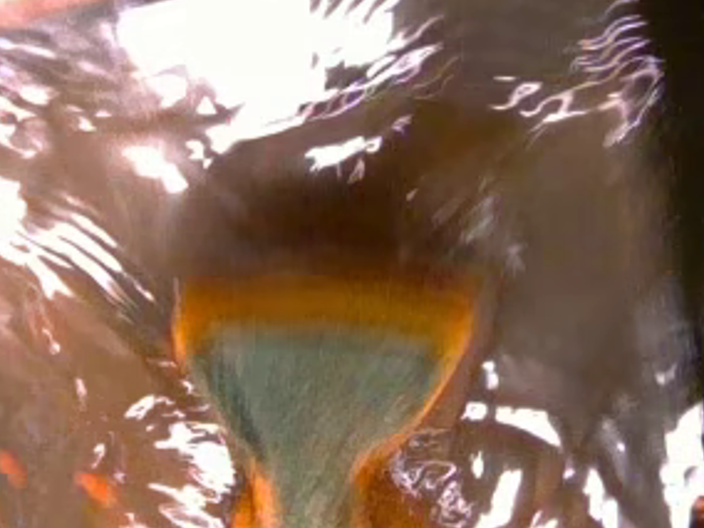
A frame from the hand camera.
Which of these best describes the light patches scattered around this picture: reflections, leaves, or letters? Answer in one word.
Reflections
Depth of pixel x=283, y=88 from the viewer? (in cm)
16.1
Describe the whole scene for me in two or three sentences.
A grey-green shape, wide at the top and narrowing toward the bottom, sits in the middle with an orange-brown edge around it. Around it is a shiny, brownish surface that looks wet or glossy, with many bright white glints. The right side fades into darkness near the top.
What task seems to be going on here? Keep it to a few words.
Unclear, perhaps wiping or scraping a surface
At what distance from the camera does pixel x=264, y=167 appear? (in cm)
16.6
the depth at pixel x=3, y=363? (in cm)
18.1
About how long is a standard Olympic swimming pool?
50 metres
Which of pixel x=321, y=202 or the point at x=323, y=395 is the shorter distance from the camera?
point at x=323, y=395
